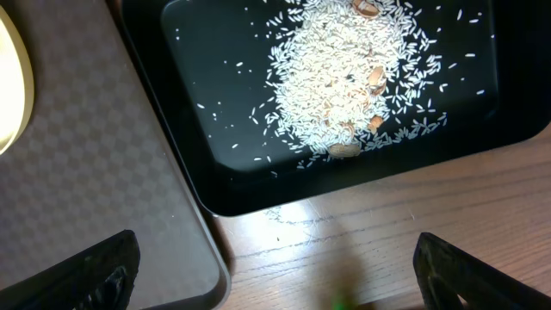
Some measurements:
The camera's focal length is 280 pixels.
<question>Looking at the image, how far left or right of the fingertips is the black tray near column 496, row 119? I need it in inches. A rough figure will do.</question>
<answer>right by 7 in</answer>
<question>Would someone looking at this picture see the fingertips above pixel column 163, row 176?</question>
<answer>no</answer>
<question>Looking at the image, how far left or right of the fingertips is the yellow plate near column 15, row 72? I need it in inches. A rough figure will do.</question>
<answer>left by 9 in</answer>
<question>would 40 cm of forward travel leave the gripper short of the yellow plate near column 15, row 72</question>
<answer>no</answer>
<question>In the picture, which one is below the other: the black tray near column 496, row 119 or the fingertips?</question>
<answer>the fingertips</answer>
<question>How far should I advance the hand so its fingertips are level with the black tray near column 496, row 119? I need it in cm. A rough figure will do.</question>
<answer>16 cm</answer>
